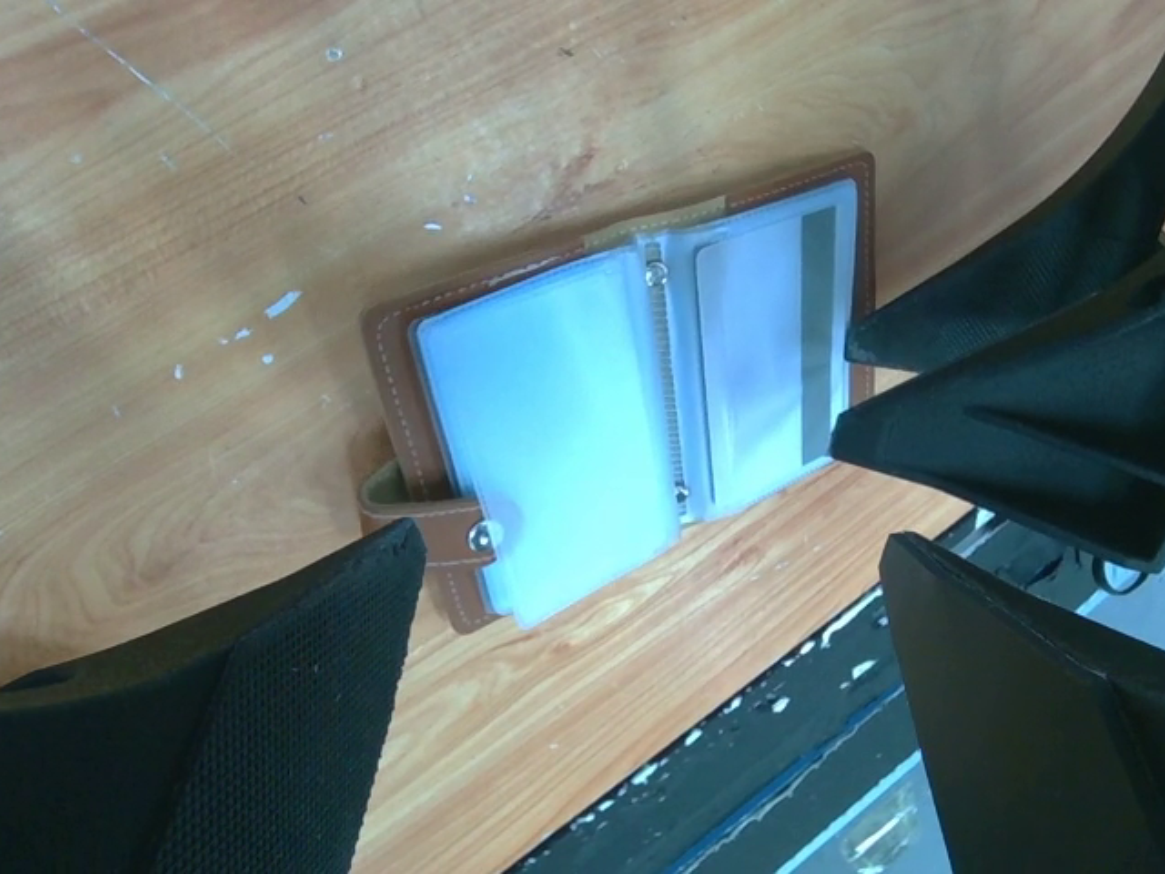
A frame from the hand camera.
From one end to the other, the card holder at <617, 381> is roughly fifteen centimetres.
The card holder at <617, 381> lies at roughly twenty-one centimetres from the camera.
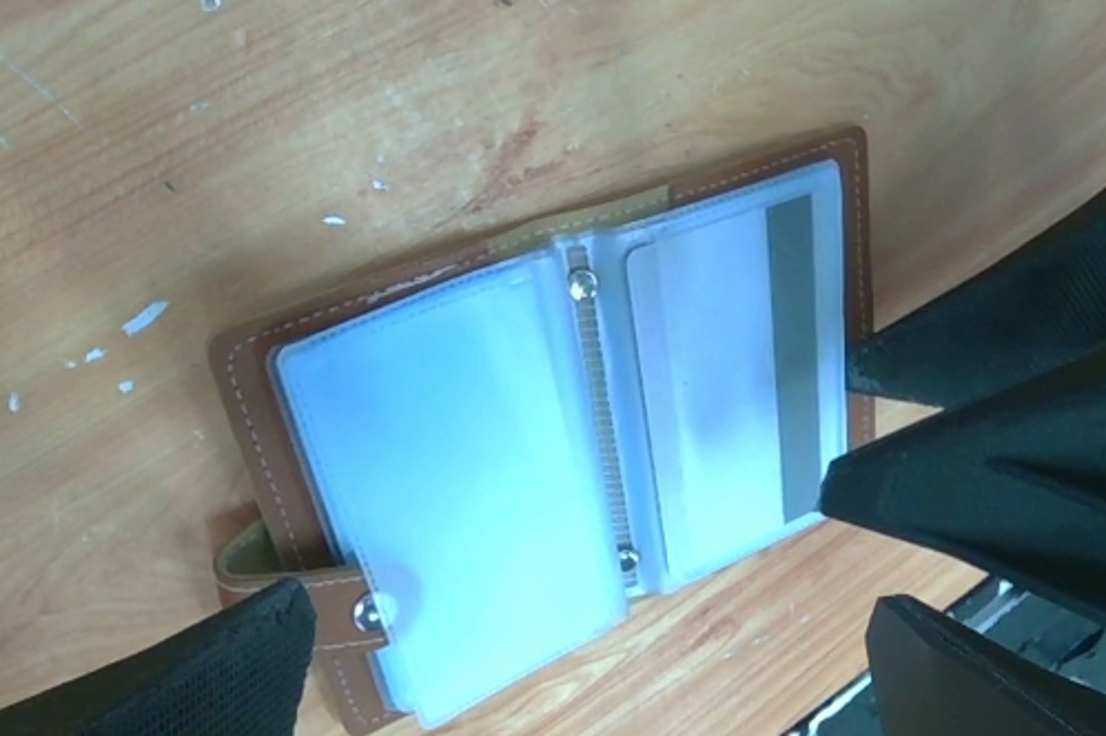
The card holder at <541, 422> lies at roughly twenty-one centimetres from the camera.
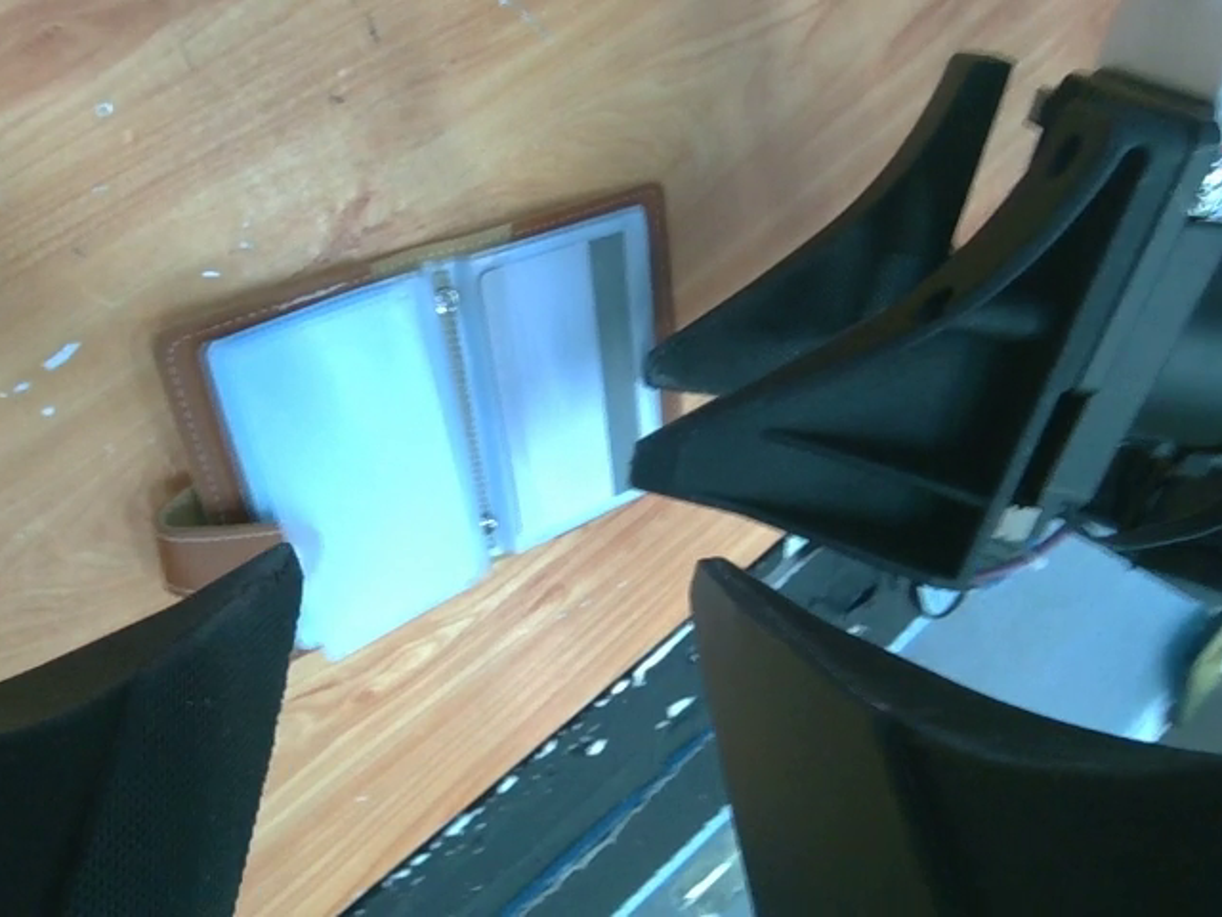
The card holder at <417, 409> lies at roughly twenty-two centimetres from the camera.
